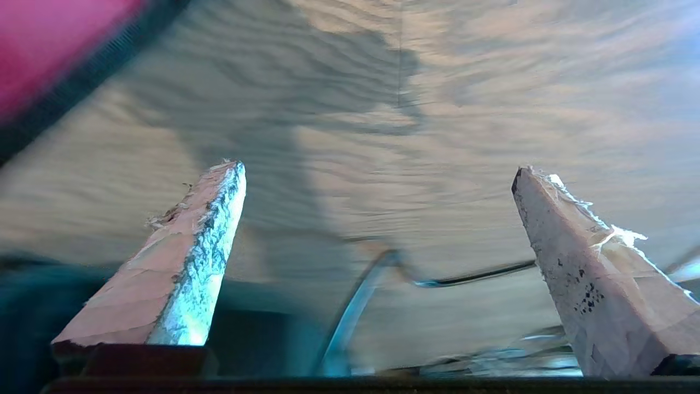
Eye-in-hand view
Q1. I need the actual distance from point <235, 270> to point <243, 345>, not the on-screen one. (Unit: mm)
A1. 85 mm

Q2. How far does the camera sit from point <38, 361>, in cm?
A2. 27 cm

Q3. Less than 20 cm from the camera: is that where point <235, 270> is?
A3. No

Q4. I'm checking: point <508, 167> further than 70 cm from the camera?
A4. No

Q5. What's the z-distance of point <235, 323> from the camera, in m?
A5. 0.38 m

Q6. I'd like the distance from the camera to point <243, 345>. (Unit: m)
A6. 0.37 m

